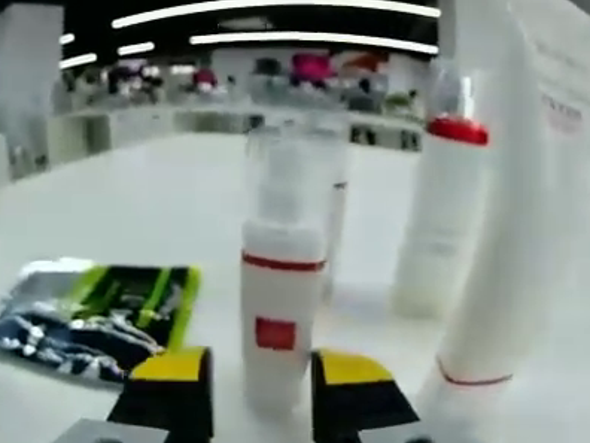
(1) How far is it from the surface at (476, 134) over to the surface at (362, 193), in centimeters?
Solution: 31.5 cm.
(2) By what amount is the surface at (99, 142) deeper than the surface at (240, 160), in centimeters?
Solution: 215.3 cm.
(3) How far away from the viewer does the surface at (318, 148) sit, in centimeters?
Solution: 10.1 cm.
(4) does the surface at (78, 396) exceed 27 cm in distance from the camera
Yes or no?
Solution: No.
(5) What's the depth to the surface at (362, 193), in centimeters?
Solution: 47.5 cm.
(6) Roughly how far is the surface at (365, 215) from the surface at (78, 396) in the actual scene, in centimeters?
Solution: 35.0 cm.
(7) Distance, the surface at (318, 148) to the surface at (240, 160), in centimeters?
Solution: 55.0 cm.
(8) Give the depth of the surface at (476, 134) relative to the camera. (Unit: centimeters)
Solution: 16.0 cm.
